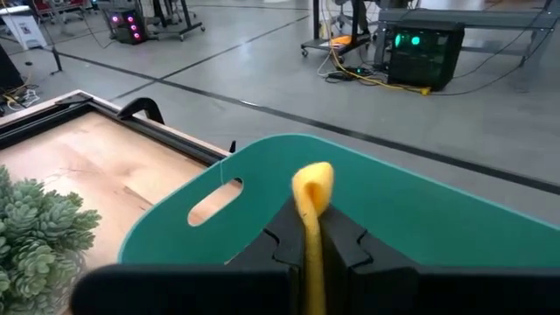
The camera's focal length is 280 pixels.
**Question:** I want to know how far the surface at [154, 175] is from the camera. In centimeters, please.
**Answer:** The surface at [154, 175] sits about 44.1 cm away.

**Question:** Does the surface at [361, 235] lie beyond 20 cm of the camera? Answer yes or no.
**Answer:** No

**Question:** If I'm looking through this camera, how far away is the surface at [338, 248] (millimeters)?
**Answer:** Somewhere near 67 mm.

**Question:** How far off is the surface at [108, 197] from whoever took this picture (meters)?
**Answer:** That's 0.410 m.

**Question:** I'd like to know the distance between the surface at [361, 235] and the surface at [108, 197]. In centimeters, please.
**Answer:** About 43.3 cm apart.

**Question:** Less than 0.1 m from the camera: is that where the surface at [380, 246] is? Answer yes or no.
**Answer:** Yes

